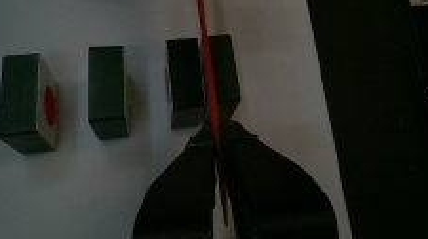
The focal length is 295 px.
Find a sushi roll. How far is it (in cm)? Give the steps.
Position in the image: (114, 91)
Edges: (88, 94), (124, 91)
Span in pixels = √((124 − 88)² + (94 − 91)²) = 36 px
True span ≈ 1.9 cm
Distance = focal length × true span / span in pixels = 295 × 1.9 / 36 = 15.6 cm
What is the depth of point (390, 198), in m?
0.207
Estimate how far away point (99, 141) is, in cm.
19.0
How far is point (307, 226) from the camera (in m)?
0.072
